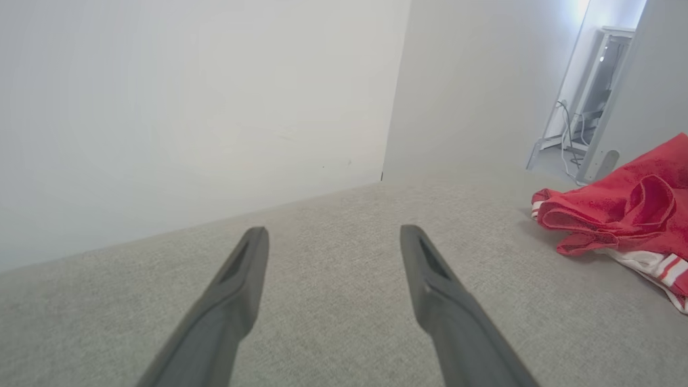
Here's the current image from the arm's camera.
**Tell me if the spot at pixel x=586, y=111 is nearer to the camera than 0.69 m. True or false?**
false

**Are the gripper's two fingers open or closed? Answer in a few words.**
Open, with nothing between them

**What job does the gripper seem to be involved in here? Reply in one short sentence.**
It seems to be handling or folding a piece of clothing.

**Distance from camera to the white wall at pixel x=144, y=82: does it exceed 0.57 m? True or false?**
false

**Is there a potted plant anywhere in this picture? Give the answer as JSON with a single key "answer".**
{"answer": "no"}

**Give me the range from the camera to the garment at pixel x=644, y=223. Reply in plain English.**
Somewhere near 0.298 m.

